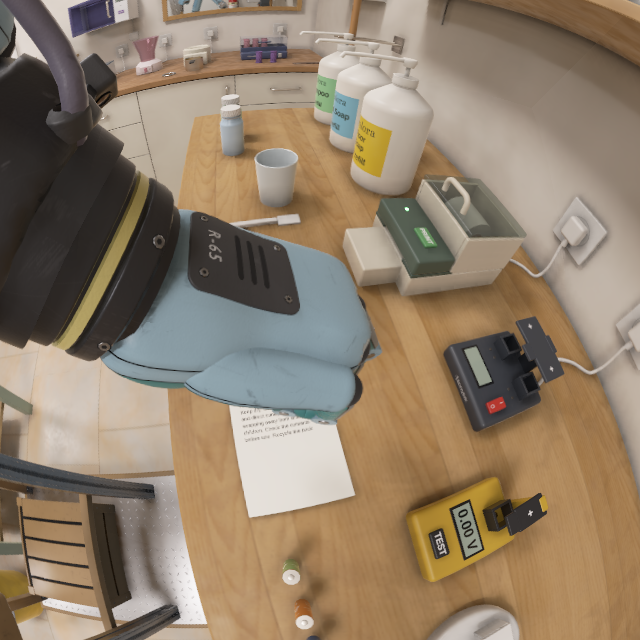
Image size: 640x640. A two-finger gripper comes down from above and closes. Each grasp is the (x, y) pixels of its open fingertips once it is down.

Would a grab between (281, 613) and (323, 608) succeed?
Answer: Yes

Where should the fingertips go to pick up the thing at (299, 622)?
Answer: [[282, 612], [322, 608]]

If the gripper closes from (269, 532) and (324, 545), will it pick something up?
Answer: No

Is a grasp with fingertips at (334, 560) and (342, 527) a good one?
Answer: No

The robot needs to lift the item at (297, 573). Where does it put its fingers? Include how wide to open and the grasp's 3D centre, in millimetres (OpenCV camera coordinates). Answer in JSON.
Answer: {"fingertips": [[270, 567], [310, 569]], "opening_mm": 35, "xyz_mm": [-26, 220, 215]}

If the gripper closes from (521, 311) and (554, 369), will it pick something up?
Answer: No

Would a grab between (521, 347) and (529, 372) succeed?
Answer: No

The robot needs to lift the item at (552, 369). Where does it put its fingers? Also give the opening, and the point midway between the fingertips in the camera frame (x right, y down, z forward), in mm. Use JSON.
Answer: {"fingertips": [[508, 328], [545, 390]], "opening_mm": 90, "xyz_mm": [249, 47, 318]}

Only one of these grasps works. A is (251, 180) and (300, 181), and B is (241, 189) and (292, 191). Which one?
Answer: A

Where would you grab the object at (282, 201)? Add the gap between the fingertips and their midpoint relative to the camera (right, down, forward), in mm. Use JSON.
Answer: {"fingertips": [[250, 181], [301, 180]], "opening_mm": 80, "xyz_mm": [-69, -217, 454]}

